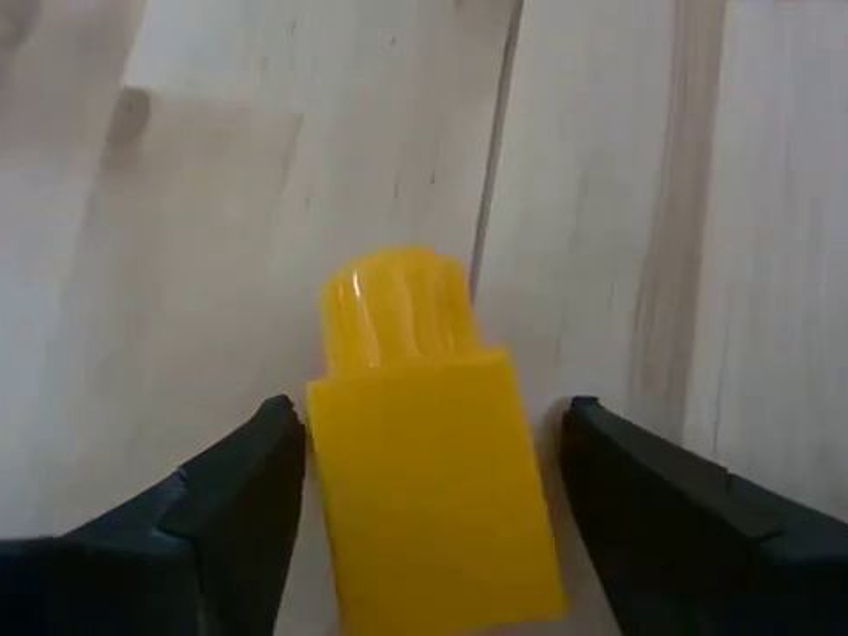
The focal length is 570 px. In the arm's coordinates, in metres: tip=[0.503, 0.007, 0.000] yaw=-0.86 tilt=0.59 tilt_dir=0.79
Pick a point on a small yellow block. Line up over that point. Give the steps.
Small yellow block: pixel (421, 463)
Where the gripper would land: (435, 423)
Error right in the picture ≈ -0.003 m
Error up in the picture ≈ -0.008 m
Picture right, in the arm's axes = (cos(yaw), sin(yaw)) = (cos(-0.86), sin(-0.86)) = (0.652, -0.758)
Picture up, in the arm's axes = (-sin(yaw), cos(yaw)) = (0.758, 0.652)
Move = error right · picture right + error up · picture up = -0.003 · (0.652, -0.758) + (-0.008) · (0.758, 0.652) = (-0.008, -0.003) m
Goal = tip + move = (0.503, 0.007) + (-0.008, -0.003) = (0.495, 0.004) m
Length of the move = √((-0.008)² + (-0.003)²) = 0.009 m
Lined up before the move (within 0.02 m)? 0.009 < 0.02, so yes
